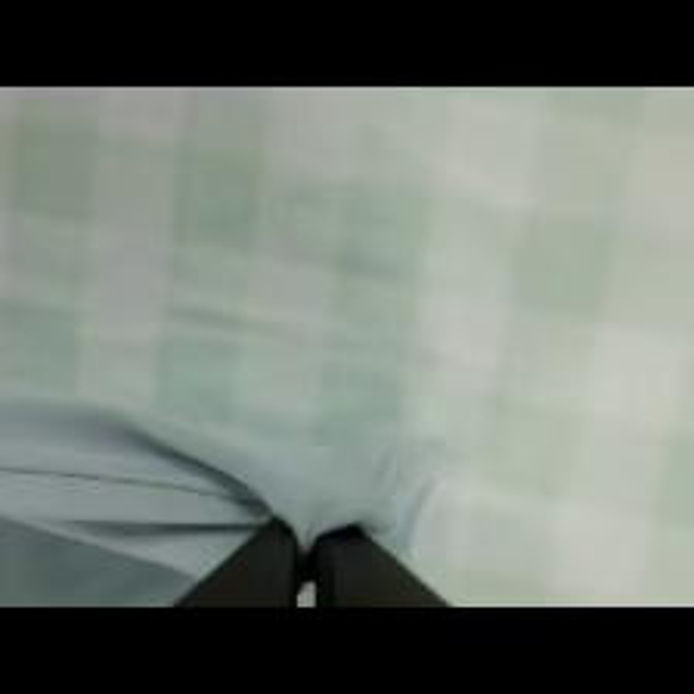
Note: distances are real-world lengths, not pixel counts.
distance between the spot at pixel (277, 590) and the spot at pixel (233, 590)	0.4 inches
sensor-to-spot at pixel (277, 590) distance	5.6 inches
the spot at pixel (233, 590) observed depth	5.4 inches
